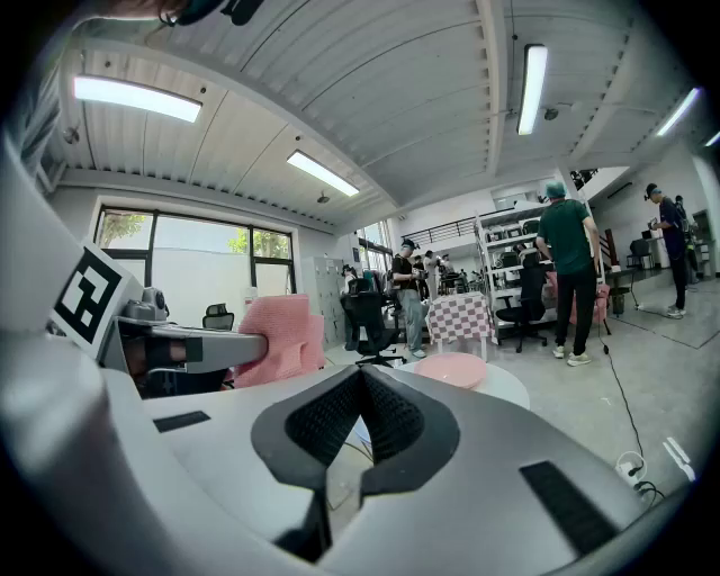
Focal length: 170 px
Q1. Depth ordering question: the cloth at column 277, row 339 in front of the spot at column 341, row 240 relative to the camera? Answer in JSON.
A1. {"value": true}

Q2. Find a pink plate and give the pixel. Answer in JSON.
A2. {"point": [450, 370]}

Q3. Please tell me the depth of the spot at column 413, row 320 as seen from the camera. In meters, please. No need to be exact. Answer in JSON.
A3. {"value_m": 2.2}

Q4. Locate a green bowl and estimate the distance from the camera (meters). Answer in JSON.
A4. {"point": null, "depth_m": null}

